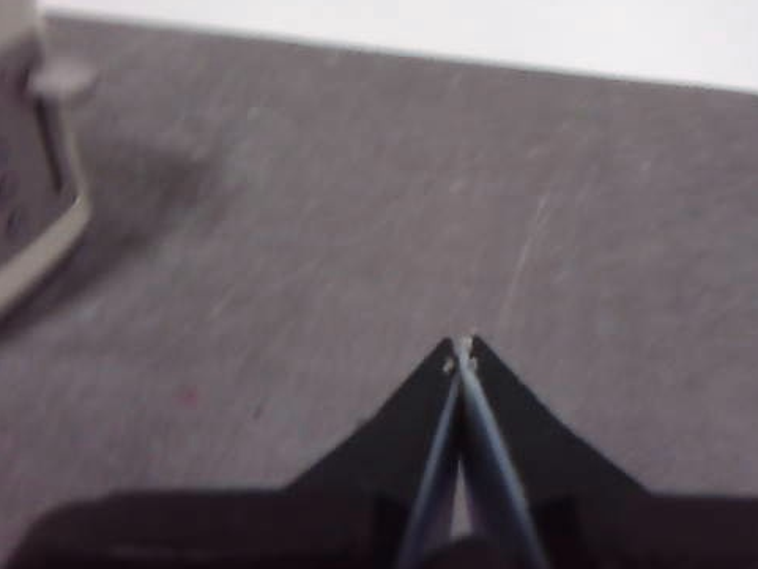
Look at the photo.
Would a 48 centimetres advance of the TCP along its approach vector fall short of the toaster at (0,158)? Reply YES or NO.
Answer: NO
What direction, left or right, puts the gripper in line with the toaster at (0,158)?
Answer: left
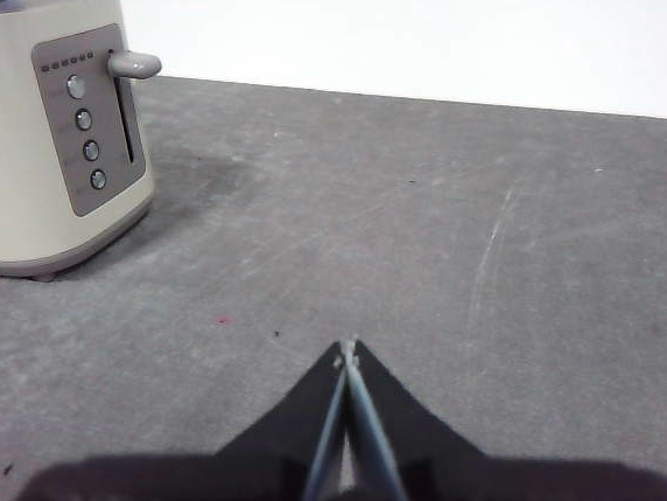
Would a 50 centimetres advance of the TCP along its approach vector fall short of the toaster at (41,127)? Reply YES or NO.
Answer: NO
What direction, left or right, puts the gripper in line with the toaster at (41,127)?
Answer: left
